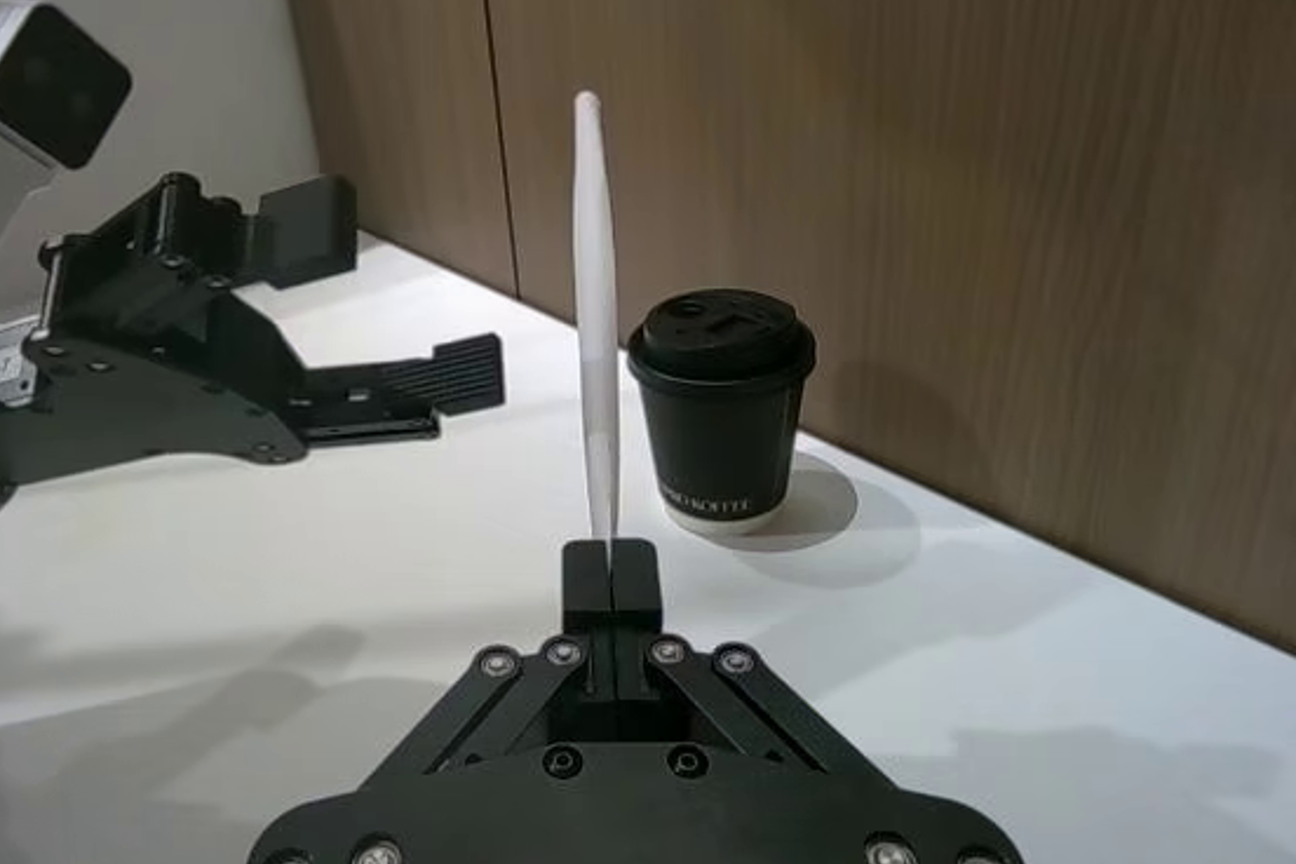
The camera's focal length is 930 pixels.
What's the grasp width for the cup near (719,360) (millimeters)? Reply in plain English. Measured across, the cup near (719,360) comes to 71 mm.
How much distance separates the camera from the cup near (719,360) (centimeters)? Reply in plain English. From where the picture was taken, the cup near (719,360) is about 41.6 cm away.
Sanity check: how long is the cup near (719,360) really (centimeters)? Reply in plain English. The longest visible dimension of the cup near (719,360) is 12.0 cm.
